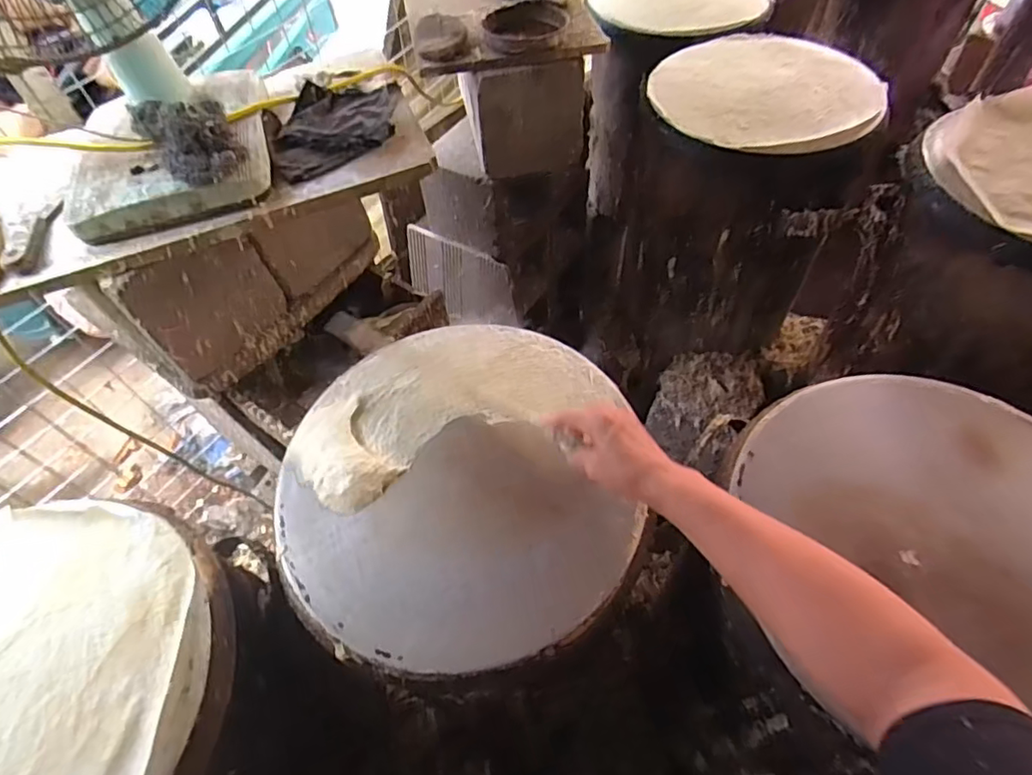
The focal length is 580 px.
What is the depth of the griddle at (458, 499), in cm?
59.3
